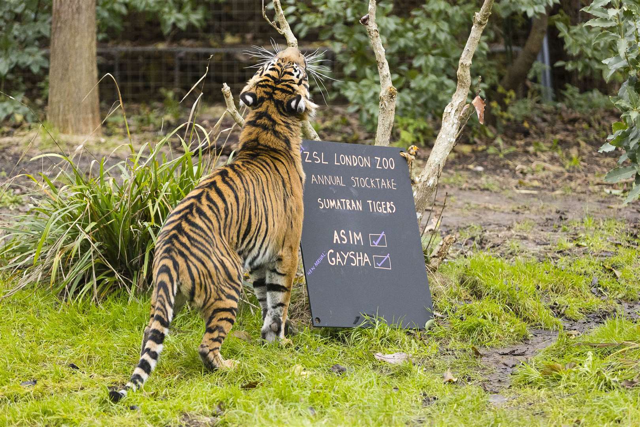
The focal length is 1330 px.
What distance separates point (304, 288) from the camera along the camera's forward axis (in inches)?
384

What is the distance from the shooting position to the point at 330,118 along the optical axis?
2152cm

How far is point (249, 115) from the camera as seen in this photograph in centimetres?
851

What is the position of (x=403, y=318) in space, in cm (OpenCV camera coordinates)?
(56, 70, 888)

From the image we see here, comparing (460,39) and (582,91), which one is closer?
(460,39)

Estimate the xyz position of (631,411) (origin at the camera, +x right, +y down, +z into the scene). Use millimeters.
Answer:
(1493, 946, 6379)

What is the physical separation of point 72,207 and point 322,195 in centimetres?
182

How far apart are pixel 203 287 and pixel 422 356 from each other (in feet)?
5.98

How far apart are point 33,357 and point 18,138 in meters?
10.8

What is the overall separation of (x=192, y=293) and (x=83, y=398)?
795 millimetres

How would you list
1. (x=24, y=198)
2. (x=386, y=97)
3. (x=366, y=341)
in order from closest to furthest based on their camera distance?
(x=366, y=341)
(x=386, y=97)
(x=24, y=198)

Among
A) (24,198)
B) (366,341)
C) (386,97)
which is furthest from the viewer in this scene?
(24,198)

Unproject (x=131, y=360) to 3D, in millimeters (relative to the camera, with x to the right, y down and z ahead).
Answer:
(-1123, 878, 7953)

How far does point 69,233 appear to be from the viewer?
973 centimetres

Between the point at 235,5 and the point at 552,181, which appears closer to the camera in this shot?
the point at 552,181

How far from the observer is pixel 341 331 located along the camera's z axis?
877 cm

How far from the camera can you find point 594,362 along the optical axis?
24.2 feet

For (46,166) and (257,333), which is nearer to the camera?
(257,333)

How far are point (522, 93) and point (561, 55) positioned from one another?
37.5 inches

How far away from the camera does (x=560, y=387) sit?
23.4ft

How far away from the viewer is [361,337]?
8.59 metres

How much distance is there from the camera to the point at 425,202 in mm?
10266

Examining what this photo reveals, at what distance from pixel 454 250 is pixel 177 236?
5.09 metres
